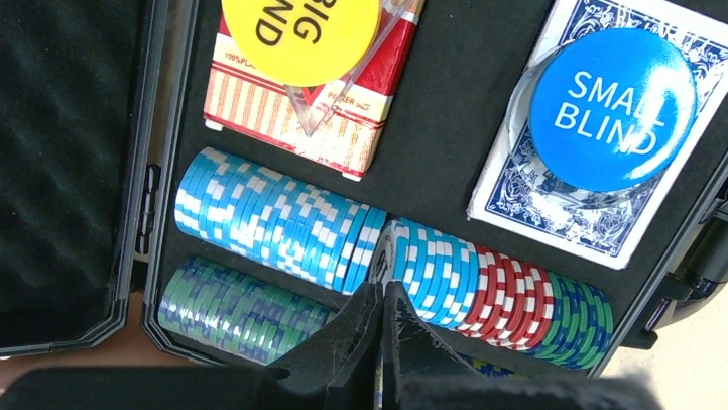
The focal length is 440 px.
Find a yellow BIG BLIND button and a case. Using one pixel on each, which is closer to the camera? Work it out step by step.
Yellow BIG BLIND button: at (300, 14), depth: about 13.1 cm
Case: at (87, 183), depth: about 18.2 cm
Comparison: 13.1 < 18.2
Closer to the camera: yellow BIG BLIND button
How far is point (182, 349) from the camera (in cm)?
21.0
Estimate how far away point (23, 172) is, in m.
0.172
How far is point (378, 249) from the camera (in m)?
0.167
